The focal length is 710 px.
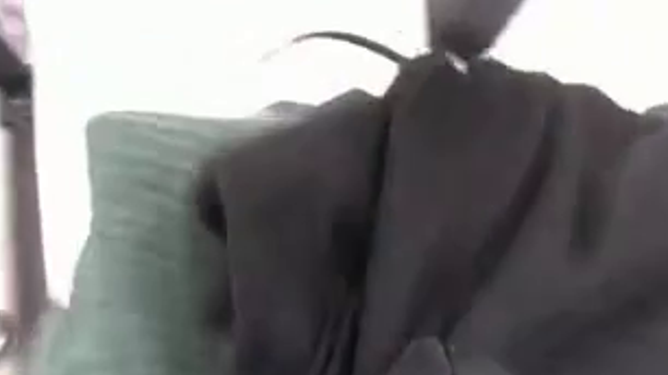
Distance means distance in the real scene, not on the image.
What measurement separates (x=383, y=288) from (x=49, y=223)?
0.853 ft

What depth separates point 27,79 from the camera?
37.8 cm

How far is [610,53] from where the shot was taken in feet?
1.283

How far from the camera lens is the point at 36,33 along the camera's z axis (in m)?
0.411

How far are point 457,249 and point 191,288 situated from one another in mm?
56

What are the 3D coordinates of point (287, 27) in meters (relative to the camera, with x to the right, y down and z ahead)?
(-0.026, -0.089, 0.409)

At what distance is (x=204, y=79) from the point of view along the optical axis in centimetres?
39.2

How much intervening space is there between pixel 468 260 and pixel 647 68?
29.0 centimetres

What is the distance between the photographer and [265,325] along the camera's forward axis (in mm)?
139

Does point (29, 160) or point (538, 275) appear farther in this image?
point (29, 160)

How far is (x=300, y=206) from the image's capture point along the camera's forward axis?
0.147 m

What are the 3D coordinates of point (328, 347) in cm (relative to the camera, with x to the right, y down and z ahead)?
(-0.1, 3.2, 13.7)

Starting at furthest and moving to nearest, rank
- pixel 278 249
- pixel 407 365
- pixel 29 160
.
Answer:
pixel 29 160 > pixel 278 249 > pixel 407 365

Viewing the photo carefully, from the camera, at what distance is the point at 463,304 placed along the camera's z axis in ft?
0.478

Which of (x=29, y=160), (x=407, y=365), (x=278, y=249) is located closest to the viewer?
(x=407, y=365)

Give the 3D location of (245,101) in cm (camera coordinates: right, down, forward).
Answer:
(-4.6, -4.5, 38.4)

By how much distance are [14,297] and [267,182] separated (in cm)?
24.0

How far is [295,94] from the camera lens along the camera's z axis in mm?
386

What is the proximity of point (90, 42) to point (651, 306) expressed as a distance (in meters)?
0.340

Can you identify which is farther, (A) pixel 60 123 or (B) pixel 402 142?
(A) pixel 60 123

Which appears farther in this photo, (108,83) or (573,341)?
(108,83)

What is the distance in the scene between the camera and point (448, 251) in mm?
144

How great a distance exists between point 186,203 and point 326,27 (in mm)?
271
